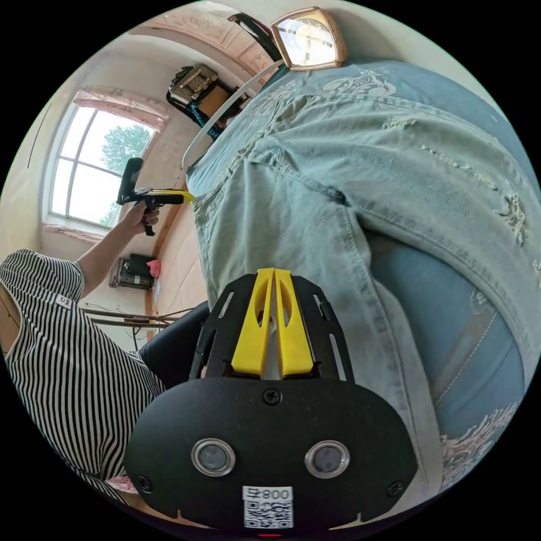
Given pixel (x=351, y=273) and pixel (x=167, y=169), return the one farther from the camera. Pixel (x=167, y=169)
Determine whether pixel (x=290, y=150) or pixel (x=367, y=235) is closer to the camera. Pixel (x=367, y=235)
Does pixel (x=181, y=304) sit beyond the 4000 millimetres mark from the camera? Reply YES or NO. NO
